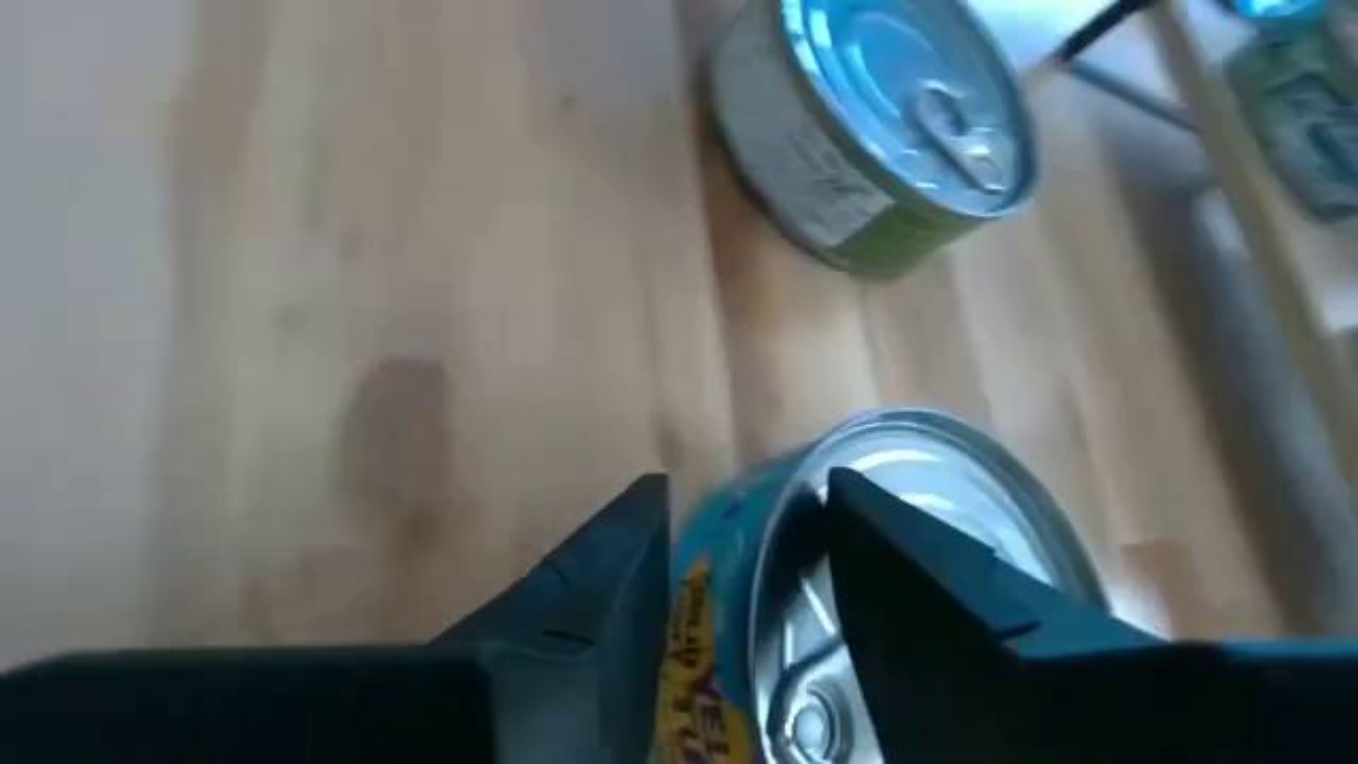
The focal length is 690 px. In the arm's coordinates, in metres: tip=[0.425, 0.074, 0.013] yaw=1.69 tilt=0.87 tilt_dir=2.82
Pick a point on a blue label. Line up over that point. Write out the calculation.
Blue label: at (728, 535)
Spot straight below the gripper: (760, 501)
Offset right in the picture: about -0.006 m
Offset up in the picture: about -0.005 m
Picture right, in the arm's axes = (cos(yaw), sin(yaw)) = (cos(1.69), sin(1.69)) = (-0.119, 0.993)
Picture up, in the arm's axes = (-sin(yaw), cos(yaw)) = (-0.993, -0.119)
Move = offset right * picture right + offset up * picture up = -0.006 * (-0.119, 0.993) + (-0.005) * (-0.993, -0.119) = (0.006, -0.005) m
Target = tip + move = (0.425, 0.074) + (0.006, -0.005) = (0.431, 0.069) m
Length of the move = sqrt(0.006^2 + (-0.005)^2) = 0.008 m
Lined up before moving (within 0.02 m)? 0.008 < 0.02, so yes
